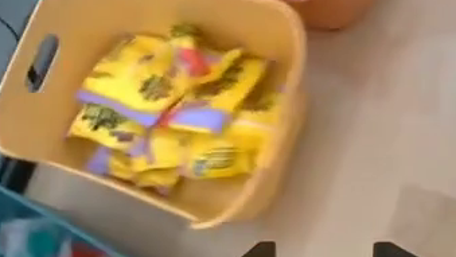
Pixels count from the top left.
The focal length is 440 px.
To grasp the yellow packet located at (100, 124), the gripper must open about three centimetres.
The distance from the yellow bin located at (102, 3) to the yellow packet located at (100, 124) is nine centimetres.
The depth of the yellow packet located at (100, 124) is thirty-three centimetres.
